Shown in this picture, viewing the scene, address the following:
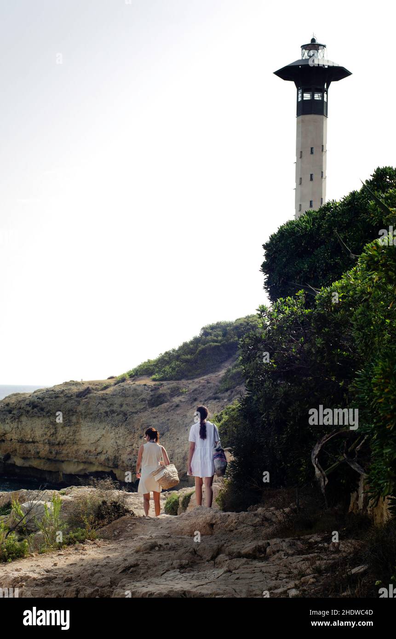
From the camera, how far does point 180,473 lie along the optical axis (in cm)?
3041

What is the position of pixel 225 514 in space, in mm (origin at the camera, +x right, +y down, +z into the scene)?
(513, 3694, 11156)

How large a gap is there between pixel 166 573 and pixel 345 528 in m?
3.01

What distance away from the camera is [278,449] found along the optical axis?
12109 mm

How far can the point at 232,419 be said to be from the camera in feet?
60.2

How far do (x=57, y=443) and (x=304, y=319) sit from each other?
97.8ft

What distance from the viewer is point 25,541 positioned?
11.0 meters

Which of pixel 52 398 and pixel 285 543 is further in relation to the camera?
pixel 52 398

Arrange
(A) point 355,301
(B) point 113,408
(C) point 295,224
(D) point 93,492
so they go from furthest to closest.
(B) point 113,408, (C) point 295,224, (D) point 93,492, (A) point 355,301

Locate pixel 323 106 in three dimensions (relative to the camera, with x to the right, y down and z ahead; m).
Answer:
(8.42, -14.32, 39.69)

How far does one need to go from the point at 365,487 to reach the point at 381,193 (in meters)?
8.25

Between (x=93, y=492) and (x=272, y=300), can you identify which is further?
(x=272, y=300)

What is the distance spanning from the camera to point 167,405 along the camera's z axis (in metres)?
36.1

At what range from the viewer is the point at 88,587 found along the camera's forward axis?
8398 millimetres

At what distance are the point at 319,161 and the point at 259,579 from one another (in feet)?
113

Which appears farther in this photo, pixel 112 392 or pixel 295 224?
pixel 112 392

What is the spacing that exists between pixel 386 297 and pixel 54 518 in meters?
7.58

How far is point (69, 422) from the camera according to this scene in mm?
38625

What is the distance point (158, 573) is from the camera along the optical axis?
344 inches

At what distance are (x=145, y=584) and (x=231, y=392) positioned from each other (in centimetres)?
2541

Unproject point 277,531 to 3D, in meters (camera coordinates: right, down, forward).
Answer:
(1.35, 3.62, 10.08)

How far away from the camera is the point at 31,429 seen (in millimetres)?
39750
